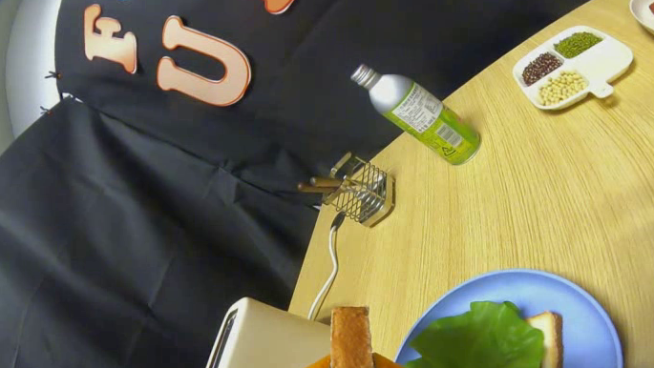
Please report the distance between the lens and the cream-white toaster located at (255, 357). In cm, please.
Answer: around 29.7 cm
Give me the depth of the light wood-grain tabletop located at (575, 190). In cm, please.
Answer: around 21.5 cm
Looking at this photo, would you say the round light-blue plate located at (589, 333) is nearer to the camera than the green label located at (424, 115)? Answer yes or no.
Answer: yes
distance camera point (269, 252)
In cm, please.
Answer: around 108.9 cm
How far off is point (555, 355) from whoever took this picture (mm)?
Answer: around 130 mm
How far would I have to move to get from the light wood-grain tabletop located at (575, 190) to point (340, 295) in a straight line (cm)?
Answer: around 40.1 cm
